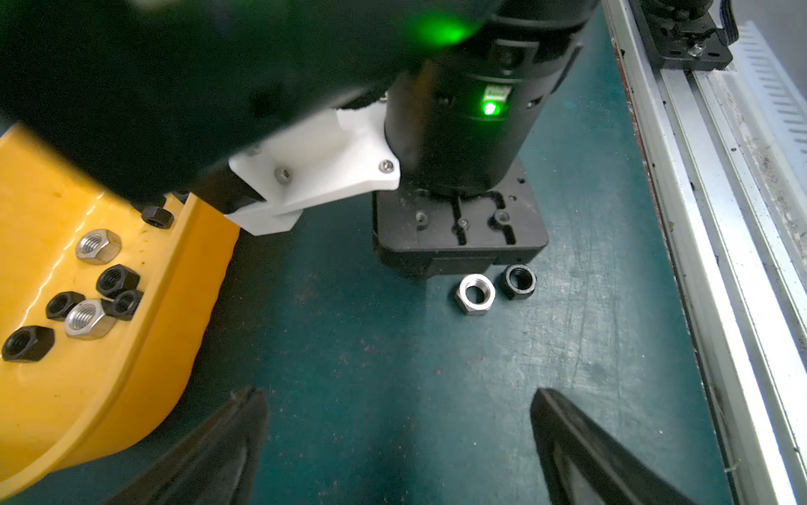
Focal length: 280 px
(1) After turning this image a quarter turn clockwise, is the shiny silver nut at (477, 285) below or above the black nut at (65, 300)?
Solution: Below.
(2) If the photo were rotated 180 degrees, which side of the shiny silver nut at (477, 285) would the black nut at (65, 300) be on, left or right?
Solution: Right.
